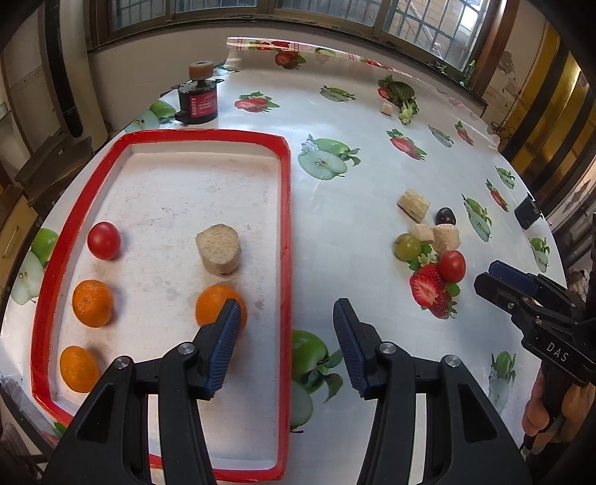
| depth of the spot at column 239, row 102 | 0.332 m |
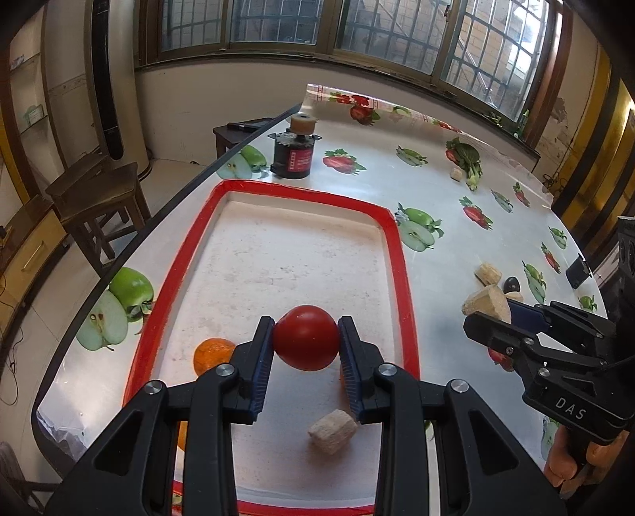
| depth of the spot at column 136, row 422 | 0.050 m |
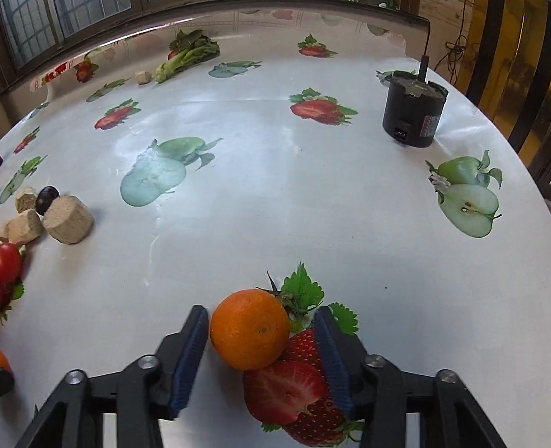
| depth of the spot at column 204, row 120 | 0.253 m |
